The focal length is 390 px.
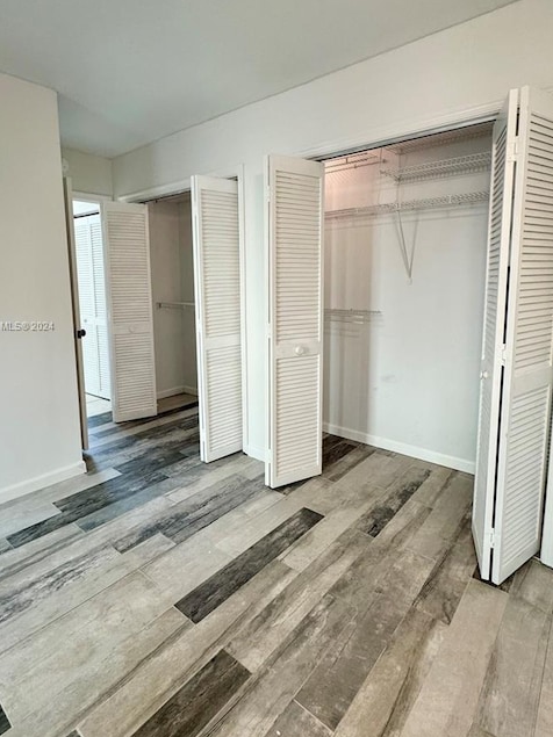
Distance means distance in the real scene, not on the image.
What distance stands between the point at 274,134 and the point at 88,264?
2.76 meters

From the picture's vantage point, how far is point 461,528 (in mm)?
2327

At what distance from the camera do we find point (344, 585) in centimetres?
195

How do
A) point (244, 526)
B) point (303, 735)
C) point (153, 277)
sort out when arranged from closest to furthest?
point (303, 735) < point (244, 526) < point (153, 277)

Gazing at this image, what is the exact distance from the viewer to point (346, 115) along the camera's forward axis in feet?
7.33

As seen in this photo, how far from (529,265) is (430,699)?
5.43 ft

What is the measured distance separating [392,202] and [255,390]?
71.3 inches

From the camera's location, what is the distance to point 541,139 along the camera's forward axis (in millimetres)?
1526

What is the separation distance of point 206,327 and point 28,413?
131 cm

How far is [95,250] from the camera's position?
415 cm

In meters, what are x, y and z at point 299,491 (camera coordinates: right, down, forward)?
(0.15, 0.80, 2.73)

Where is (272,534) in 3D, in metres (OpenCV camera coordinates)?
(-0.03, 0.90, 2.30)

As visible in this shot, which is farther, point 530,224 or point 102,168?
point 102,168

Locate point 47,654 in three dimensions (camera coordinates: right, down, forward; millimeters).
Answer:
(-890, 1089, 1643)

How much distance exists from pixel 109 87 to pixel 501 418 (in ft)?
9.88

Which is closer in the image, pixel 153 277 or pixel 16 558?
pixel 16 558

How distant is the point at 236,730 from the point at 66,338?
7.81ft

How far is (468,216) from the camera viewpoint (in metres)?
2.60

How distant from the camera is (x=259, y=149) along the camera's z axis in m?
2.66

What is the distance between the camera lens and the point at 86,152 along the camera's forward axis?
11.9 feet

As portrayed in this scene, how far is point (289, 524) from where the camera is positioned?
94.0 inches

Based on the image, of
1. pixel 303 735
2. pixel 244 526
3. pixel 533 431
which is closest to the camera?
pixel 303 735

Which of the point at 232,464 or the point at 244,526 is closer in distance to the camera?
the point at 244,526
